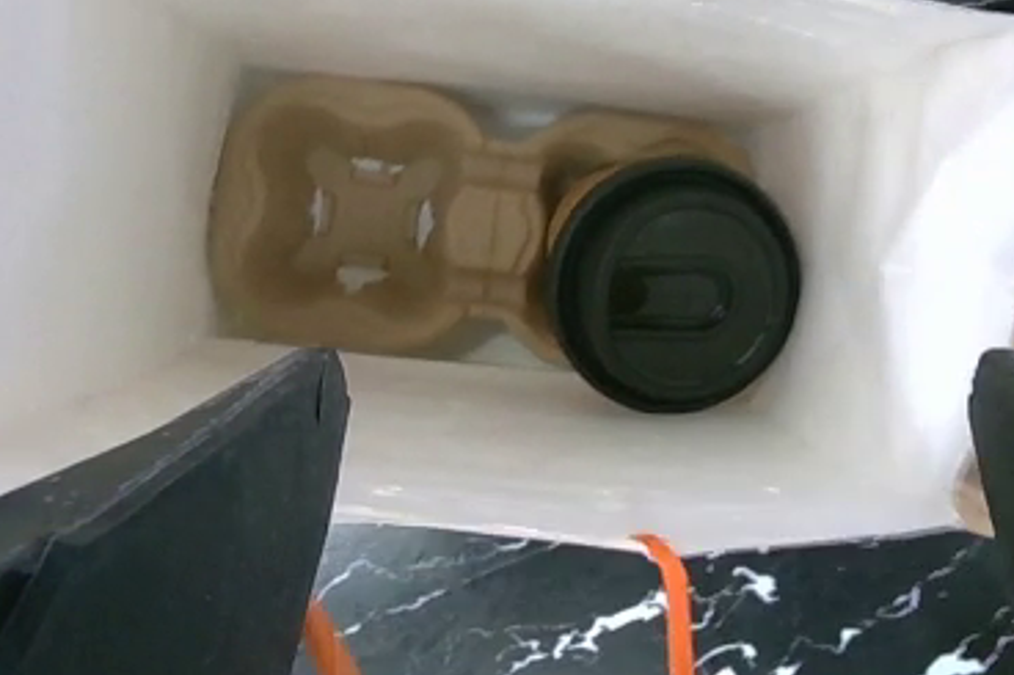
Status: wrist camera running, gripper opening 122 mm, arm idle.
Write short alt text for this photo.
A lidded takeaway cup sits in a brown two-cup carrier inside a white bag, seen from above.
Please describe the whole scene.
The view looks down into an open white bag holding a brown moulded carrier, with a black-lidded cup on the right and an empty space on the left. Dark gripper fingers show at the lower left and right edges. Below the bag is a black surface with white marbling, and orange strips are visible near the bottom.
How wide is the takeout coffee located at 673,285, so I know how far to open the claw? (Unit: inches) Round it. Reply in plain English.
A gripper closing on the takeout coffee located at 673,285 needs an opening of about 3 inches.
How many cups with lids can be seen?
There is one cup with a lid.
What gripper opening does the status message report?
The reported gripper opening is 122 mm.
